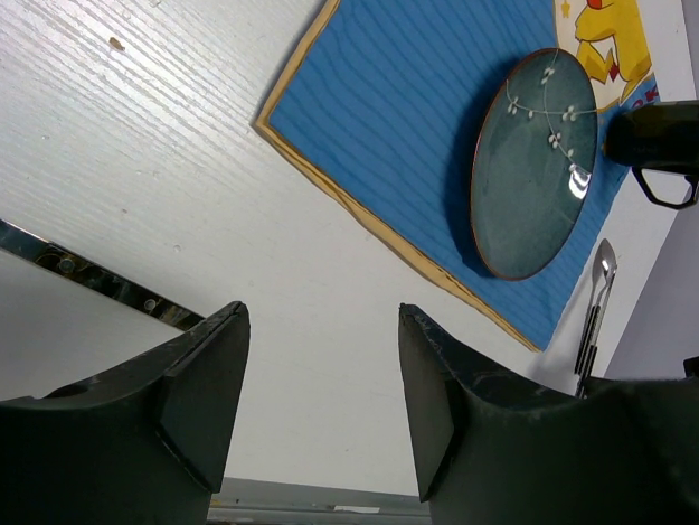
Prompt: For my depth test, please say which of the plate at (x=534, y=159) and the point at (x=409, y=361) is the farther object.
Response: plate at (x=534, y=159)

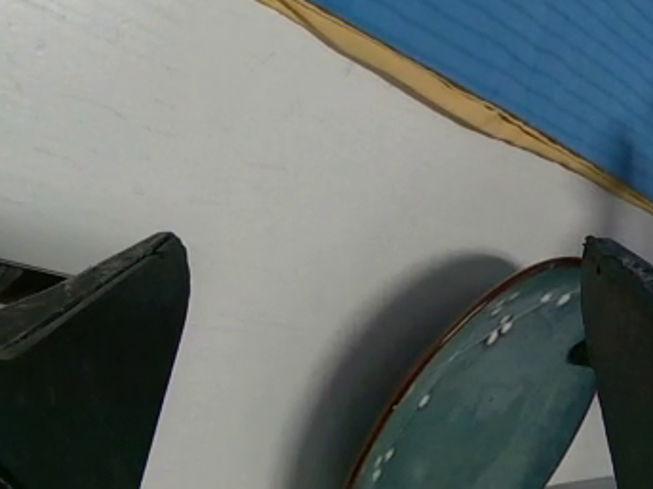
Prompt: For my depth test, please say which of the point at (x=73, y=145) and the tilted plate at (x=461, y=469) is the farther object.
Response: tilted plate at (x=461, y=469)

